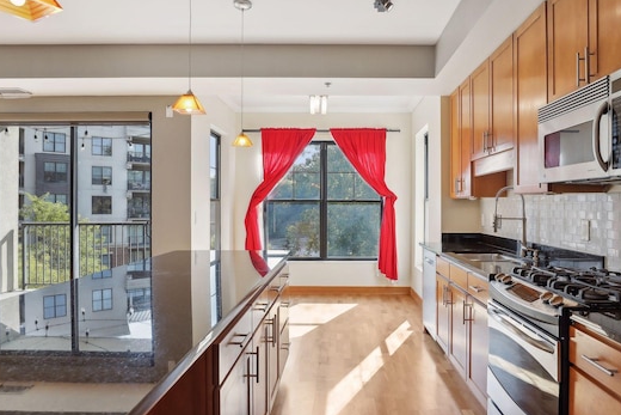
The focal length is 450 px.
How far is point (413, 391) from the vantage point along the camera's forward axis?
2.99 meters

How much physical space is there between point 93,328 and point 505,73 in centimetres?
285

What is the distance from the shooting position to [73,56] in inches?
155

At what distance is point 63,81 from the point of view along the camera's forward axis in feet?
13.4

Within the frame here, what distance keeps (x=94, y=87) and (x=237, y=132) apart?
2.34 meters

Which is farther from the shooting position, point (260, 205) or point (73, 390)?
point (260, 205)

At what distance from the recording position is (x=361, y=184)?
6.40m

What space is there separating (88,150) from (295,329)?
2.94 meters

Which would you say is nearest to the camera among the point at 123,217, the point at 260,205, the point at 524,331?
the point at 524,331

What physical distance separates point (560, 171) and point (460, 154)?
198cm

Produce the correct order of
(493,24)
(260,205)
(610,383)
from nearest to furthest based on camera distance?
(610,383) → (493,24) → (260,205)

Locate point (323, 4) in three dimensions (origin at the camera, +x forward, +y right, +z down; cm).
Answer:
(309, 9, -138)

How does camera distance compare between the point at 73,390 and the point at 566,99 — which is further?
the point at 566,99

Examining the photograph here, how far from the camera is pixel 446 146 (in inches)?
174

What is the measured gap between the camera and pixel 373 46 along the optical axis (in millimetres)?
3826

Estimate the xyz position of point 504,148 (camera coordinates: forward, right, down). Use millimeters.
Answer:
(3015, 1320, -397)

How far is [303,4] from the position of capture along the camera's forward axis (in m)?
3.09

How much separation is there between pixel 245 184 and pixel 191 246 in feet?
5.99

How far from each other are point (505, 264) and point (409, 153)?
3497 millimetres

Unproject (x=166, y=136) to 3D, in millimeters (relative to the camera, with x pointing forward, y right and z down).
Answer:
(4692, -1463, -717)

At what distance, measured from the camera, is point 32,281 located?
5.20 m

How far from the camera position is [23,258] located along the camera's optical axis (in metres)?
5.17

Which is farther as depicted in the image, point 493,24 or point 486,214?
point 486,214
